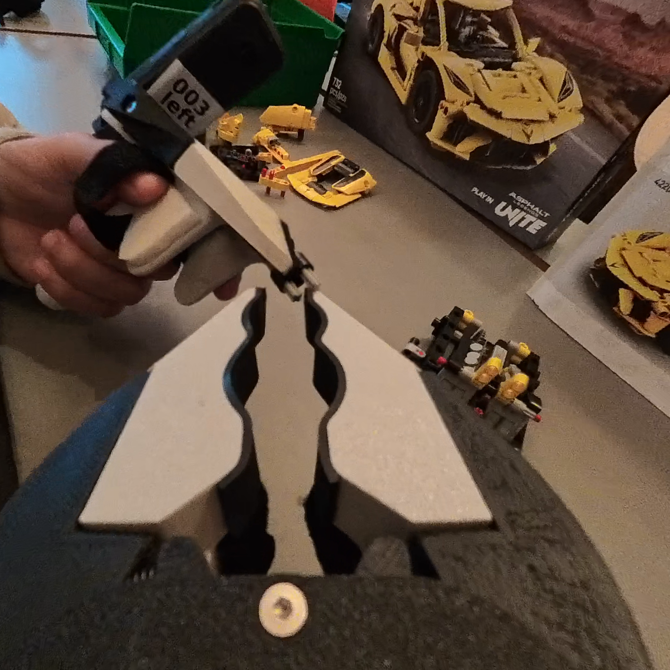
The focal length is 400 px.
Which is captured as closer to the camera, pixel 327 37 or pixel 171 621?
pixel 171 621

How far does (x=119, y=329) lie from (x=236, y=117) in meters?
0.307

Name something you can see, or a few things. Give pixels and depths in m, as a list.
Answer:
- booklet (663, 297): 0.343 m
- grey table (381, 251): 0.405 m
- small black assembly (483, 369): 0.244 m
- kit box (509, 66): 0.439 m
- green bin (175, 15): 0.420 m

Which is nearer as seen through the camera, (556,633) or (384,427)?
(556,633)

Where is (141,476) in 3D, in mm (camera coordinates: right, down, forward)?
(-35, 25, 67)

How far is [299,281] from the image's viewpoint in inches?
5.88

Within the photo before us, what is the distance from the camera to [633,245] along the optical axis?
1.142 feet

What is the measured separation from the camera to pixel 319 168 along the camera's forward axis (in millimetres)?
457

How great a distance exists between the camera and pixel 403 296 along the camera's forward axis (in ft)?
1.200

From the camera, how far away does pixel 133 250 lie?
0.155m

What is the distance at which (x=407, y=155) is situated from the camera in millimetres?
549

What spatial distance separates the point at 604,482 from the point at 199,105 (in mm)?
360

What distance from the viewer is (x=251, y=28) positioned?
0.210m

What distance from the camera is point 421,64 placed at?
498 mm

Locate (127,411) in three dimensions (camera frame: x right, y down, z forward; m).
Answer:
(-0.044, 0.016, 0.080)

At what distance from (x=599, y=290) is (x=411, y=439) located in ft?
1.197

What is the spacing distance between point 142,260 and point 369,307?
0.217 metres

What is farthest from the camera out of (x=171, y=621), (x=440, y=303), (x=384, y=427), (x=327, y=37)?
(x=327, y=37)
